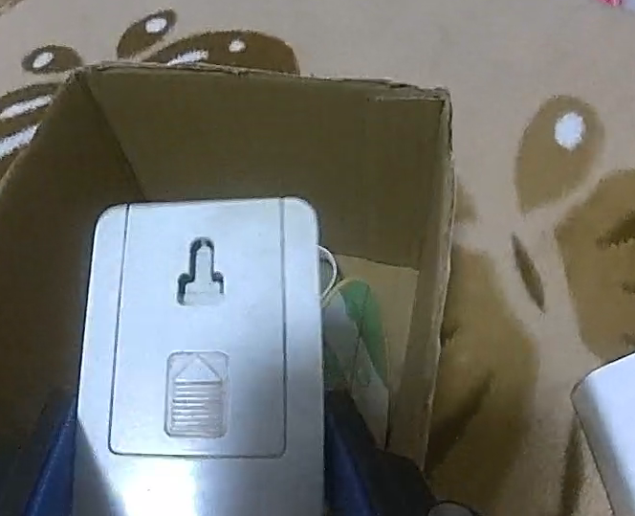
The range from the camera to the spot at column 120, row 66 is 20.3 centimeters.
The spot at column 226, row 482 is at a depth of 10.4 centimeters.
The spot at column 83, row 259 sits 22.7 centimeters from the camera.
